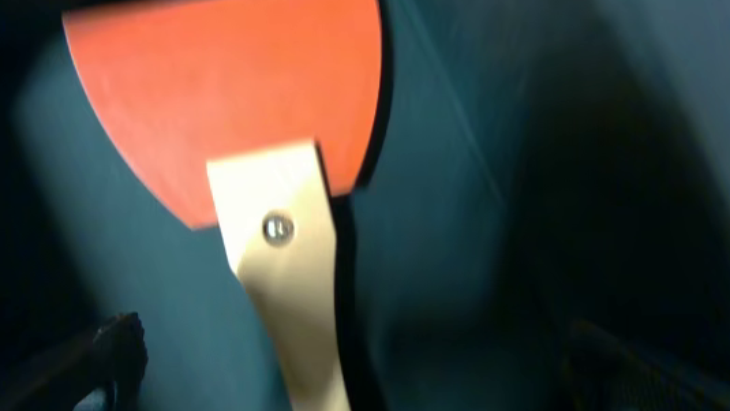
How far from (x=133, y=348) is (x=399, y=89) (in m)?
0.118

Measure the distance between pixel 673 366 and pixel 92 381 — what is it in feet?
0.320

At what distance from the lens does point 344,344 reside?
0.514ft

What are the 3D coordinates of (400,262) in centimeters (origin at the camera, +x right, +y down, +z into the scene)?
(1.3, 2.1, 16.2)

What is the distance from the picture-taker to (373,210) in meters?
0.160

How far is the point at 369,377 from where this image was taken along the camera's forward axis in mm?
158

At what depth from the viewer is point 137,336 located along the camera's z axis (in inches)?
3.66

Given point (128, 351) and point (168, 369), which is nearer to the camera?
point (128, 351)

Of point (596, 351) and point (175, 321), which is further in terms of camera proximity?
point (175, 321)

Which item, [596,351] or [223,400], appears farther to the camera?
[223,400]

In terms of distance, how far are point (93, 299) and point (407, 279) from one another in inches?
4.15

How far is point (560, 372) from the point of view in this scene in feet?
0.562

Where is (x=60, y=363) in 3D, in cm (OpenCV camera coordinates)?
(-5.0, 2.6, 7.2)

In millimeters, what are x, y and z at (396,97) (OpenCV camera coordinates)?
(11, -40, 162)

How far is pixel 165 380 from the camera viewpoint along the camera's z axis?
14.5 centimetres

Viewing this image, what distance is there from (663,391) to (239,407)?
12.4 centimetres

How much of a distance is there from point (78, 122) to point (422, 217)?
0.122 meters

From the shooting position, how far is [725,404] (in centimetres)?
6.3

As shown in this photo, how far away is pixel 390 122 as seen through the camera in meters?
0.162

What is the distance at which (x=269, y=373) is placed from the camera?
15.1 centimetres
